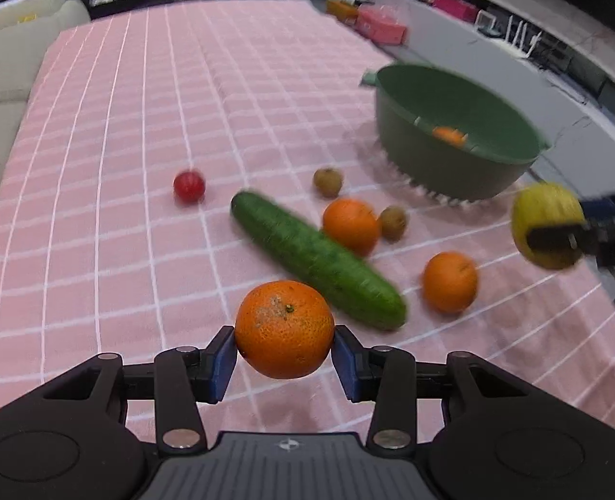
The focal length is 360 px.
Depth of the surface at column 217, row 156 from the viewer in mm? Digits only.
349
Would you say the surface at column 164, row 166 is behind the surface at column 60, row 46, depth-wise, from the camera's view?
No
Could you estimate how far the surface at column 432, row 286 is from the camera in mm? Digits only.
255
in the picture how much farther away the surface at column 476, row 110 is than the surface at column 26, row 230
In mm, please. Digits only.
146
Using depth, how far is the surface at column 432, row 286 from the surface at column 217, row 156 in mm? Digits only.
240
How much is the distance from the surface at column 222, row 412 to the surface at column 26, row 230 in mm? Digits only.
249
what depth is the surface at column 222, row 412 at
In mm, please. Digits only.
202
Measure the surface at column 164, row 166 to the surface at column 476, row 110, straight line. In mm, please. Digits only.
384
